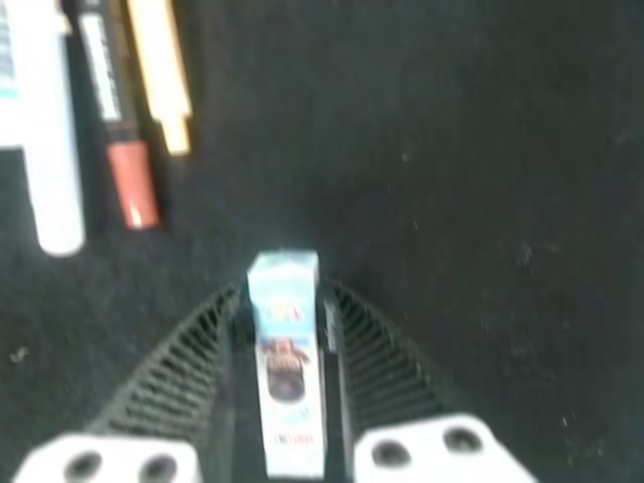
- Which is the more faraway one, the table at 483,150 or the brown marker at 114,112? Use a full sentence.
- Depth comparison of the table at 483,150 and the brown marker at 114,112: the farther is the table.
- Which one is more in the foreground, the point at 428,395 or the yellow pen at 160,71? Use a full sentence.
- The nearer to the camera, of the point at 428,395 and the yellow pen at 160,71, is the point at 428,395.
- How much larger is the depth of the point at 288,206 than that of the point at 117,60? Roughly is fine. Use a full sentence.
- Relative to the camera, the point at 288,206 is deeper than the point at 117,60 by 2 centimeters.
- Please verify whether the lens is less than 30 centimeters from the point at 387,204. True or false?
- true
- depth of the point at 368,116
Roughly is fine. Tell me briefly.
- The camera depth at the point at 368,116 is 15 centimeters.
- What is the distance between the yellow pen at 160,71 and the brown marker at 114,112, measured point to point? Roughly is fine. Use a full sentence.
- The vector from the yellow pen at 160,71 to the brown marker at 114,112 has a length of 2 centimeters.
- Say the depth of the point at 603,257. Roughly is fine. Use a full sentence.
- Relative to the camera, the point at 603,257 sits at a depth of 17 centimeters.
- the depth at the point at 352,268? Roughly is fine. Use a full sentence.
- The image puts the point at 352,268 at a depth of 16 centimeters.
